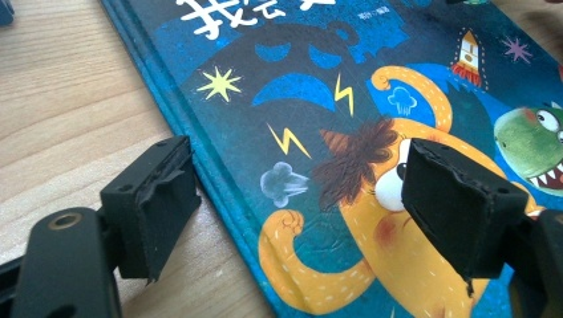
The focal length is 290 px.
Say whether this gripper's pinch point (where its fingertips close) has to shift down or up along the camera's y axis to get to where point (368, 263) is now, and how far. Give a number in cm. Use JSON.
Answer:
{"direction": "down", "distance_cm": 3.2}

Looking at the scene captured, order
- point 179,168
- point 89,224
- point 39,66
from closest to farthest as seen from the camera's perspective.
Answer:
point 89,224
point 179,168
point 39,66

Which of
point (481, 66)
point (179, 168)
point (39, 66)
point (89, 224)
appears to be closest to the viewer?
point (89, 224)

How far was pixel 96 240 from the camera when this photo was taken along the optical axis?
57 mm

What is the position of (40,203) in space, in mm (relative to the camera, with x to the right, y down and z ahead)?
(-78, 14, 92)

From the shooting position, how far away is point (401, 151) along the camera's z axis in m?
0.11

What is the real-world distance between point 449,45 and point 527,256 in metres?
0.14

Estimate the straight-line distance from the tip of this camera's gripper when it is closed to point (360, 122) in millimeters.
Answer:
29

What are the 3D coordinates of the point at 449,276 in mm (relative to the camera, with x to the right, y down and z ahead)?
(57, 40, 97)

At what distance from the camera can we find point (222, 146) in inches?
3.93

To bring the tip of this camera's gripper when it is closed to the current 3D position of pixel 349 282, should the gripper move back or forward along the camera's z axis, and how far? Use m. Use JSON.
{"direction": "back", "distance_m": 0.020}

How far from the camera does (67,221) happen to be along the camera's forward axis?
0.06m

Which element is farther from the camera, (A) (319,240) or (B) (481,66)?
(B) (481,66)

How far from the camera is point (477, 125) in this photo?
0.444 ft

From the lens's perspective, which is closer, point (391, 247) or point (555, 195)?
point (391, 247)

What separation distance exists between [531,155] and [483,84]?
0.04 meters

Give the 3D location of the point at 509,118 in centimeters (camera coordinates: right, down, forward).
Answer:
(11.4, -2.0, 14.3)

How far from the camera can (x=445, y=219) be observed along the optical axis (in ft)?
0.26

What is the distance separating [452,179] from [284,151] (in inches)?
2.08

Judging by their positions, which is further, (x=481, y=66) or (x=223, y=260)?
(x=481, y=66)

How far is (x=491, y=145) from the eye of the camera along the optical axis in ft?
0.43

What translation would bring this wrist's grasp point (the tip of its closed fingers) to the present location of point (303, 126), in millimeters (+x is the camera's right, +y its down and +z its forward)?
(-2, -14, -2)

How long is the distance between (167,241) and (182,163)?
2.3 cm

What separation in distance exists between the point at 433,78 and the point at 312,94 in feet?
0.23

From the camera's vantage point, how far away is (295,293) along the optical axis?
0.281 ft

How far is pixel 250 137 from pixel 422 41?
116 millimetres

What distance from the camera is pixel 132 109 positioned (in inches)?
4.43
